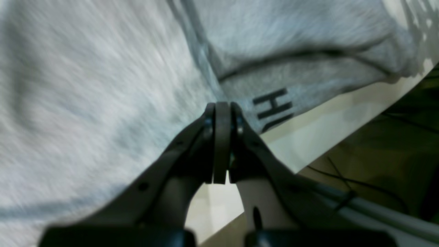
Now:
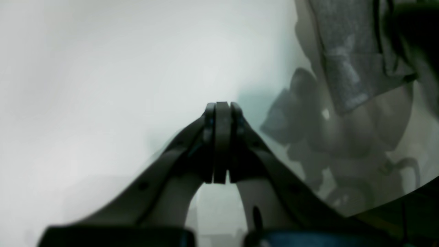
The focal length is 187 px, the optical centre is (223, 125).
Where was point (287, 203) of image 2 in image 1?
on the gripper
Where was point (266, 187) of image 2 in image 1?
on the gripper
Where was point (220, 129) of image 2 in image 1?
moved
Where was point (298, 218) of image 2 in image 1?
on the gripper
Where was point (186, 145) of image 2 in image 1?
on the gripper
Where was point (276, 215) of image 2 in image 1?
on the gripper
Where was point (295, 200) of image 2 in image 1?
on the gripper
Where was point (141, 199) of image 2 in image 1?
on the gripper
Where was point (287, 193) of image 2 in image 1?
on the gripper
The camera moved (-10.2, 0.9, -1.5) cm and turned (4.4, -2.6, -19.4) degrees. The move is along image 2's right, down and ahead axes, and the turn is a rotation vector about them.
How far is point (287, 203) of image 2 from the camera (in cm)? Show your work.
In image 1: it moves with the camera, so can't triangulate
Depth by eye: about 5.6 cm
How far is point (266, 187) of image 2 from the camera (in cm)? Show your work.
In image 1: it moves with the camera, so can't triangulate
Depth by eye: about 6.8 cm
